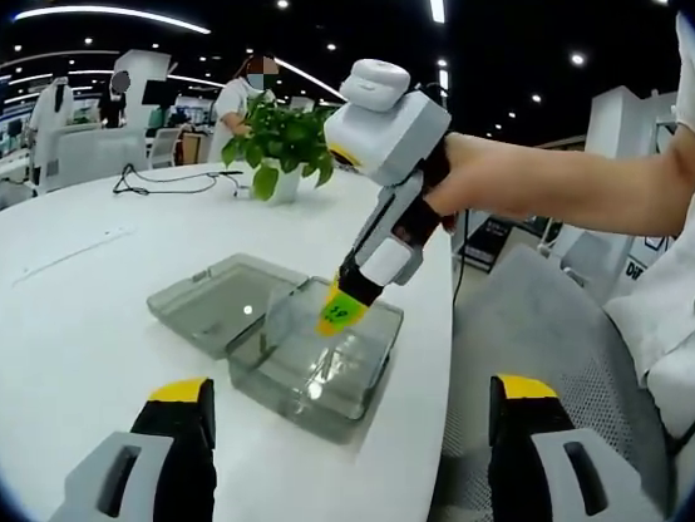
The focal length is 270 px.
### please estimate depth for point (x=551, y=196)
Maybe 12.4 cm.

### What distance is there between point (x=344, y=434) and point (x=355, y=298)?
Estimated: 11.8 cm.

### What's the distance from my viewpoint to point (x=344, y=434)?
Its depth is about 18.3 cm.

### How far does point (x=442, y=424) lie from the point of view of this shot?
Depth: 20.6 cm.

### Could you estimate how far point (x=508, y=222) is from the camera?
It's about 258.8 cm away.

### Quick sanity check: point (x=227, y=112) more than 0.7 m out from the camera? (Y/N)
Y

